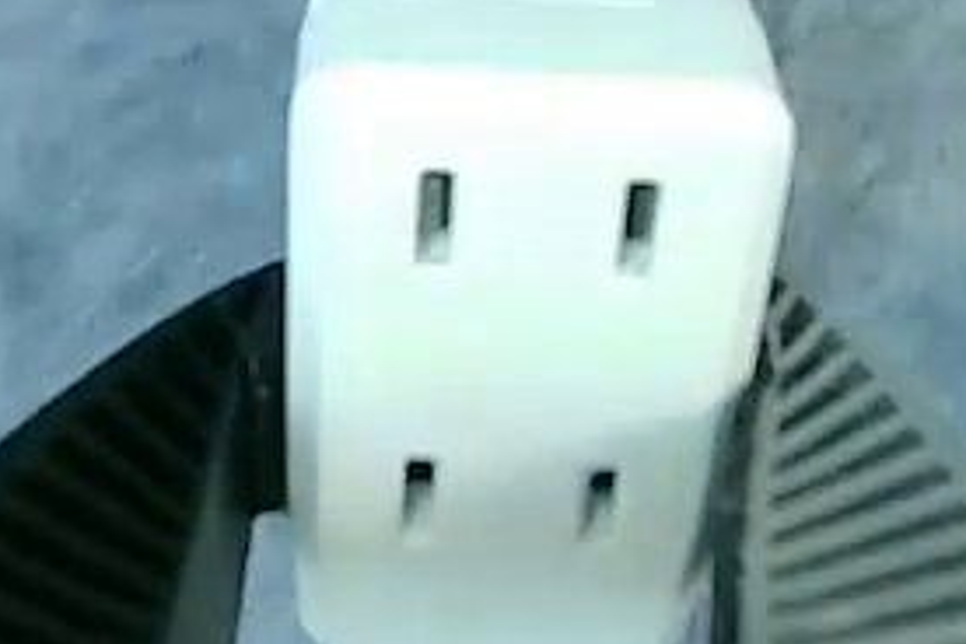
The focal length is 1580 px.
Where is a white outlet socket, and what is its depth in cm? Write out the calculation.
Position in the image: (526, 271)
Opposite edges: (287, 310), (759, 329)
Size in pixels = √((759 − 287)² + (329 − 310)²) = 472 px
Real size ≈ 3.2 cm
Distance from the camera = focal length × real size / size in pixels = 1580 × 3.2 / 472 = 10.7 cm
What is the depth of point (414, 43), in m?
0.101
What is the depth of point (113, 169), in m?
0.128
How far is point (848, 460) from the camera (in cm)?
10.3
